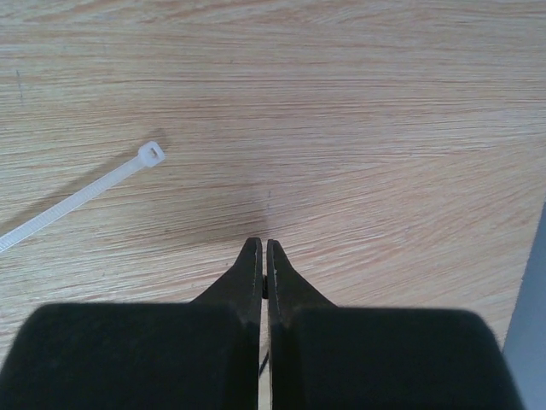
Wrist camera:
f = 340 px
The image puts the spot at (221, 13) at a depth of 0.12 metres.
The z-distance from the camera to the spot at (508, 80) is 0.18 metres.
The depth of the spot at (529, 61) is 0.18 metres.
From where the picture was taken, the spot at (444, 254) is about 0.21 metres away.
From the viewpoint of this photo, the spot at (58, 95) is 0.11 metres away.
